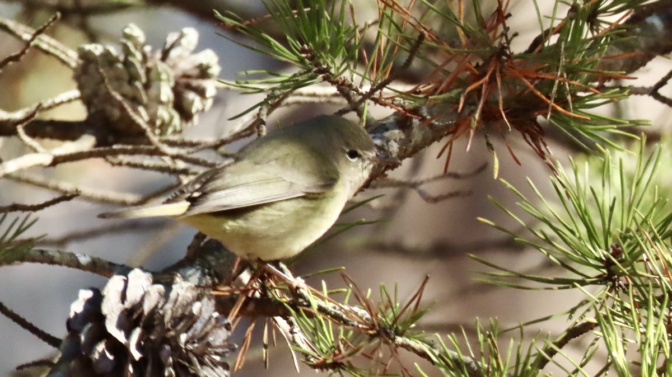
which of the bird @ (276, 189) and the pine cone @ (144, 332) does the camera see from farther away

the bird

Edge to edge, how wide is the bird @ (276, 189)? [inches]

about 2.0 inches

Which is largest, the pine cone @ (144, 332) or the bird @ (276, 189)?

the bird

